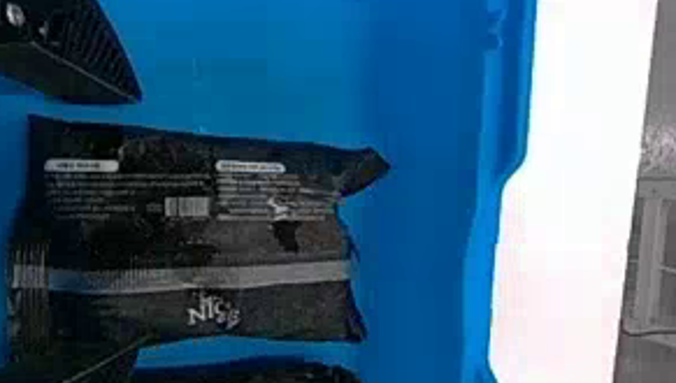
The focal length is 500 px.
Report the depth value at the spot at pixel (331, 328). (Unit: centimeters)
about 21.6 centimeters
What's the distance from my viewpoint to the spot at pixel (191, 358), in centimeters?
about 20.4 centimeters
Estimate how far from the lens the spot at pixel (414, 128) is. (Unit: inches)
about 8.4 inches
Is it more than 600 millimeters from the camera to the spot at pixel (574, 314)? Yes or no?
no
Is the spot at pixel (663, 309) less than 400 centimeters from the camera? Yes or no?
yes
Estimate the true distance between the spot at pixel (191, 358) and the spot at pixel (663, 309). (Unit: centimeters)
about 190.2 centimeters
